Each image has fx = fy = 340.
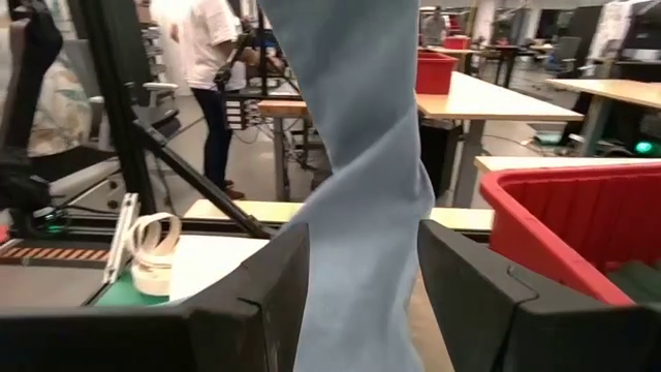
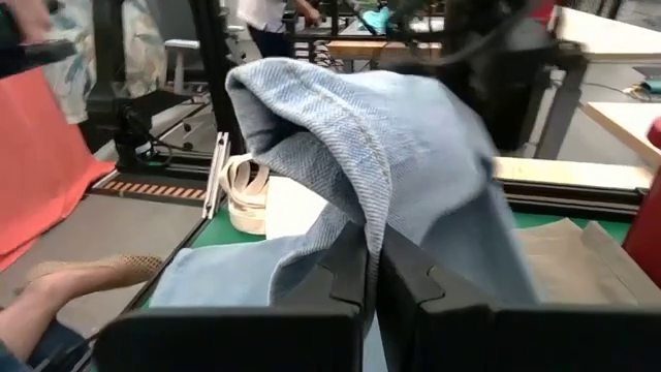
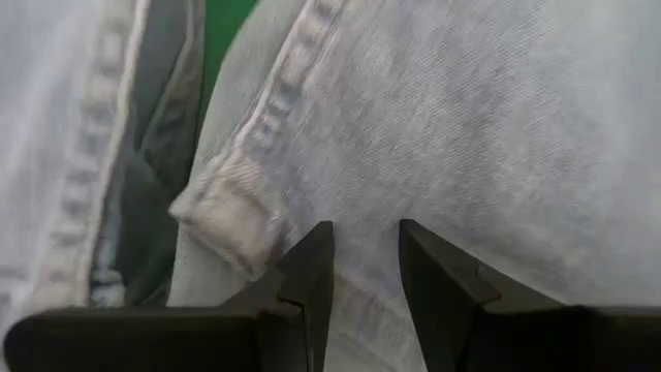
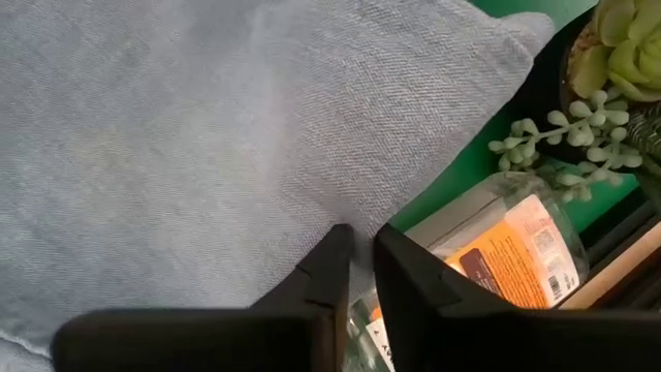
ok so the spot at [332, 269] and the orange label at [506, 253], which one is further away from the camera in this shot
orange label at [506, 253]

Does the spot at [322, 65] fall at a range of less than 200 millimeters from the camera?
Yes

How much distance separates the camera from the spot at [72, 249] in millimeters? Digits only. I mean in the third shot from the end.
1867

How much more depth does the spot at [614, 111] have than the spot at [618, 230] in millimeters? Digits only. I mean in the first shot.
2499

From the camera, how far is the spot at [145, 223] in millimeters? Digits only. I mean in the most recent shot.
147

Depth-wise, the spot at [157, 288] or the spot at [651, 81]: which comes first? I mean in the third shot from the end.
spot at [157, 288]

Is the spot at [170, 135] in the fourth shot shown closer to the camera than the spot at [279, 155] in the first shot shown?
Yes

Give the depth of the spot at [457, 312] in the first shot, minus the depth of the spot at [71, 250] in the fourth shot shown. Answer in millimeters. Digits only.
-60

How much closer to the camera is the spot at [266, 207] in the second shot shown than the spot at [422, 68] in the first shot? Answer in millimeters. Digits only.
1505

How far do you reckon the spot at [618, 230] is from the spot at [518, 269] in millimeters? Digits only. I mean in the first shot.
500

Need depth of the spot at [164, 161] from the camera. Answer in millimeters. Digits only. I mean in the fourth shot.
149

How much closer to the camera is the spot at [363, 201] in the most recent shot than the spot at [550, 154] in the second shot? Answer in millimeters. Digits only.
1866

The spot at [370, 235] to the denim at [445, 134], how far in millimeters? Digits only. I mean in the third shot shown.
40

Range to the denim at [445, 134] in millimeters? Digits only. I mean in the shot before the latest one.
106

